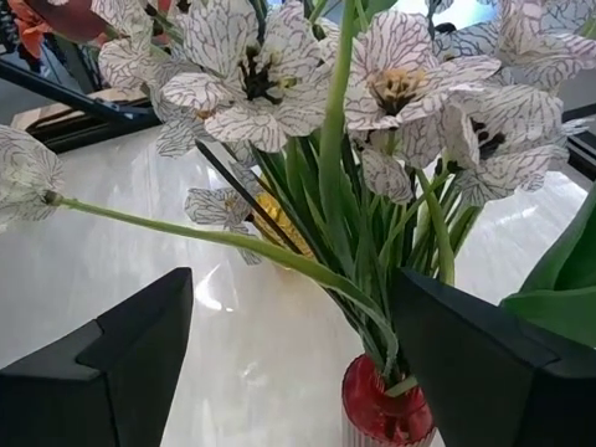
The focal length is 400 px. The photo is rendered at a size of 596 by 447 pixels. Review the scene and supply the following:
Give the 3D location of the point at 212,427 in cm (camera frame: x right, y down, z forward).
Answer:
(-6.8, 16.3, 31.8)

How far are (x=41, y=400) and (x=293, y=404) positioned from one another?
313 millimetres

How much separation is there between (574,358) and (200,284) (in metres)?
0.378

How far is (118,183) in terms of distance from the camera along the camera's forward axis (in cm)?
54.0

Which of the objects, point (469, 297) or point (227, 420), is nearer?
point (469, 297)

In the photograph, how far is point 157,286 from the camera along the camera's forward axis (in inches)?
3.48

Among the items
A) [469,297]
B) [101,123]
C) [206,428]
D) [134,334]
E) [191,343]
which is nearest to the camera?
[134,334]

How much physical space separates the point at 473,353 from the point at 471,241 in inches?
14.60

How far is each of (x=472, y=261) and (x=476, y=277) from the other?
19mm

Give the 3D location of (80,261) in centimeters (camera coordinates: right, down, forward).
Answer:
(-25.3, 4.4, 44.9)

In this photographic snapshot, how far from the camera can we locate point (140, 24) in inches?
4.12

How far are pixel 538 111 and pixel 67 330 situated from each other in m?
0.434

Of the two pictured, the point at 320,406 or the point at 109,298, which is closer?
the point at 320,406

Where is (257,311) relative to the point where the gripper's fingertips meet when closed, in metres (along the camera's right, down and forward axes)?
(-0.041, 0.066, 0.277)

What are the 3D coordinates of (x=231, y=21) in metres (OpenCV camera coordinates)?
(-0.014, -0.042, 0.082)

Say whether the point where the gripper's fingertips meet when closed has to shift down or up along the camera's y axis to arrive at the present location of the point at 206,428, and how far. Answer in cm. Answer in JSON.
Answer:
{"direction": "down", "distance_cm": 14.7}

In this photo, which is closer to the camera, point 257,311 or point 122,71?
point 122,71

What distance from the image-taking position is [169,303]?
3.21 inches

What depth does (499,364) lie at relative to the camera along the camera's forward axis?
0.070 metres

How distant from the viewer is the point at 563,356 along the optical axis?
66mm

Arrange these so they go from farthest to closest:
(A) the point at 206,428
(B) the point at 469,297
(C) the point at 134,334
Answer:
(A) the point at 206,428, (B) the point at 469,297, (C) the point at 134,334

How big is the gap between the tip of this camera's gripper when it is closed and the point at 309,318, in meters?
0.276

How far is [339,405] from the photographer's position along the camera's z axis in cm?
32.3

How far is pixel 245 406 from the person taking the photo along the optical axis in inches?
12.90

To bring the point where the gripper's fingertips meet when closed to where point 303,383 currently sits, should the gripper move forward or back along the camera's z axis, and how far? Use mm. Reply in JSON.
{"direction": "forward", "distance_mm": 227}

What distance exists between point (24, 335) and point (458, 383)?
444 mm

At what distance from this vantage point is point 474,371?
0.252 ft
